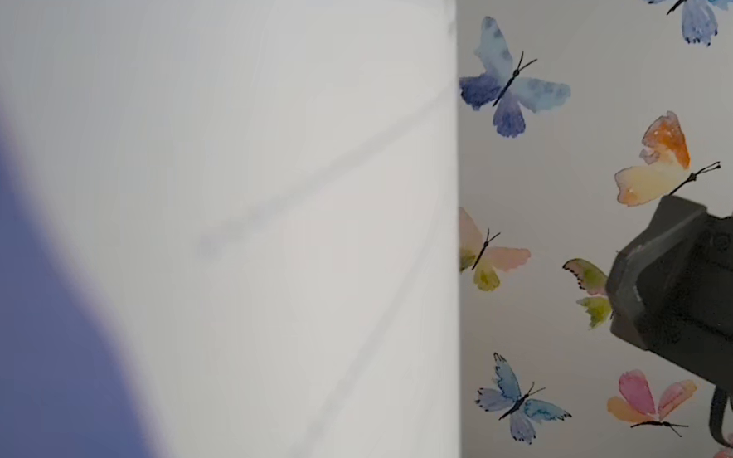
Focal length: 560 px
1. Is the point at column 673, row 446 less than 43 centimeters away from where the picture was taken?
no
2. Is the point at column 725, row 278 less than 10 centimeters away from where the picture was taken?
no
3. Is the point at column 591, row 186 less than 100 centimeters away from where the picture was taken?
yes
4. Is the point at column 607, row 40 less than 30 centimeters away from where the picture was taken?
no
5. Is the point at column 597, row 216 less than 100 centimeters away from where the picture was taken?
yes
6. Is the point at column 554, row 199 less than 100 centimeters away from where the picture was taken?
yes
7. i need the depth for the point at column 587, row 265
Approximately 72.4 centimeters.
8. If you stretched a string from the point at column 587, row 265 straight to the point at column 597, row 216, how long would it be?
Somewhere around 6.4 centimeters.
